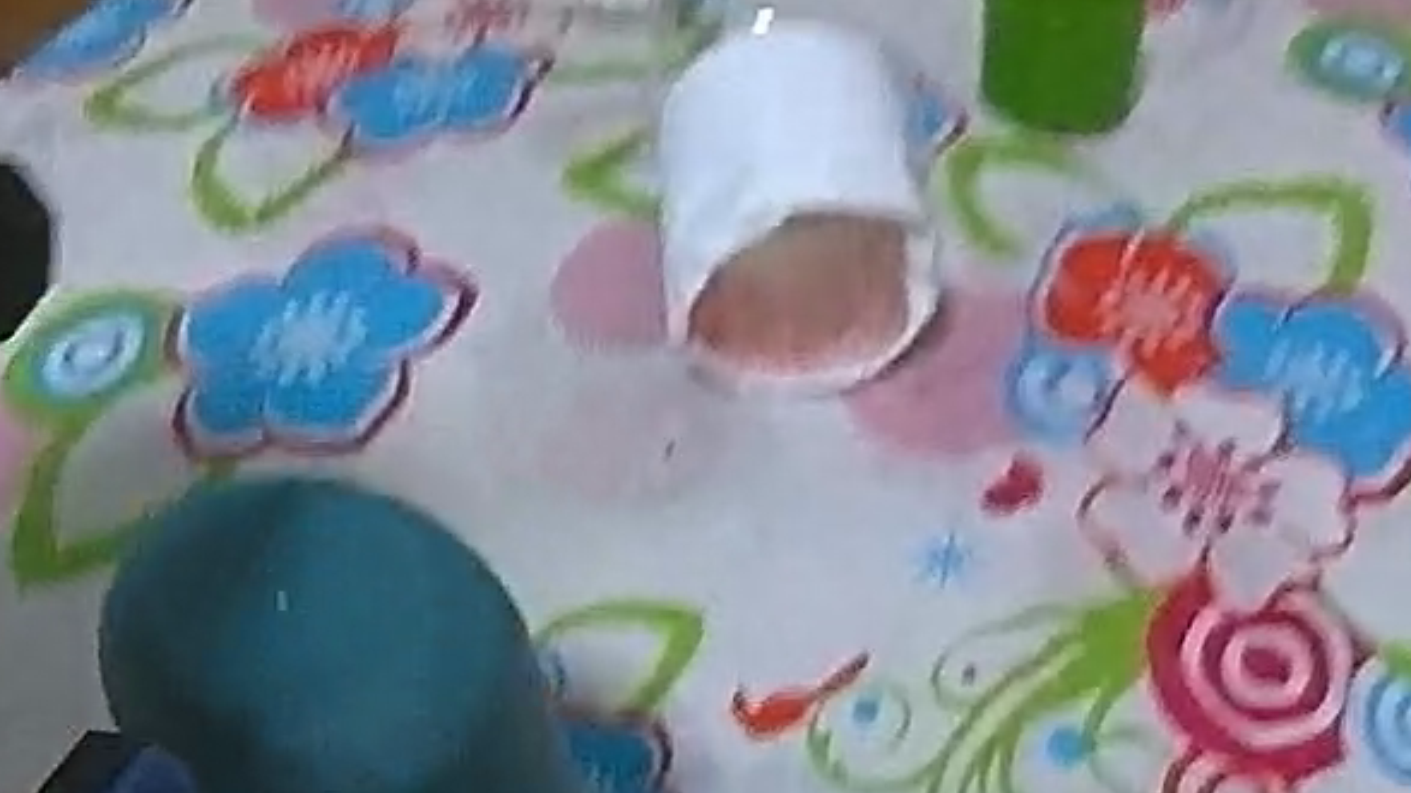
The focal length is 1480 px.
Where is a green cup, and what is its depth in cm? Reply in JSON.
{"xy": [1063, 6], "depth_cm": 42.4}
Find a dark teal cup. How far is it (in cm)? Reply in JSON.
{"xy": [304, 645], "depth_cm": 17.8}
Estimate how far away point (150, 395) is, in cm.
37.2
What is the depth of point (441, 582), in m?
0.187
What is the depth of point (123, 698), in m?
0.177
